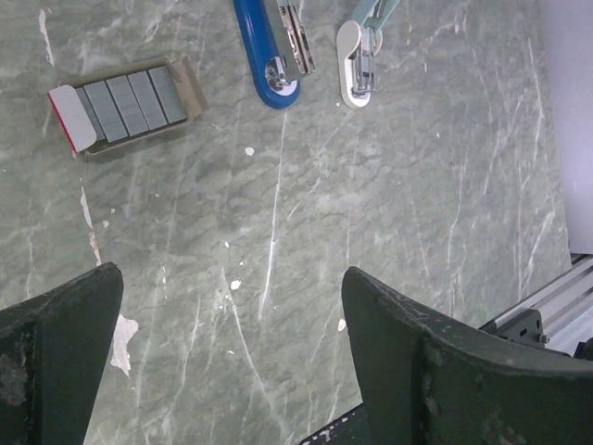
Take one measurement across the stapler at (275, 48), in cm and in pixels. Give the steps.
Real span: about 4.3 cm
Endpoints: (248, 56), (307, 41)
Apparent span = sqrt((307 - 248)^2 + (56 - 41)^2) = 61 px
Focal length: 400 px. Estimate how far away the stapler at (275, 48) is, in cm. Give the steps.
Distance = focal length * real span / apparent span = 400 * 4.3 / 61 = 28.2 cm
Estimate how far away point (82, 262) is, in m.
0.23
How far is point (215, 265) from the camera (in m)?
0.27
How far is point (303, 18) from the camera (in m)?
0.32
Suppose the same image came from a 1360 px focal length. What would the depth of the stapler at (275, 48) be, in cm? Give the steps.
Distance = focal length * real span / apparent span = 1360 * 4.3 / 61 = 95.9 cm
